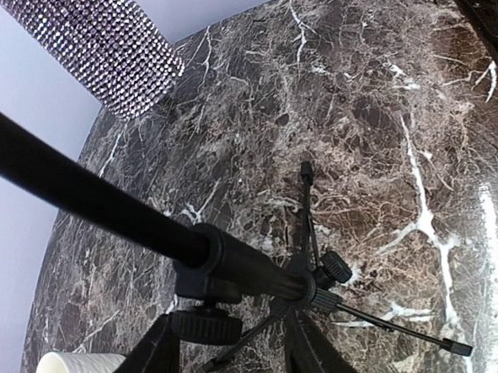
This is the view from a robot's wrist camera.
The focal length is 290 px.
The gripper is lined up with the white mug at (53, 362) once it moves 174 mm left and 171 mm down.
The approach-axis offset between the TCP and the white mug at (53, 362) is 50 mm.
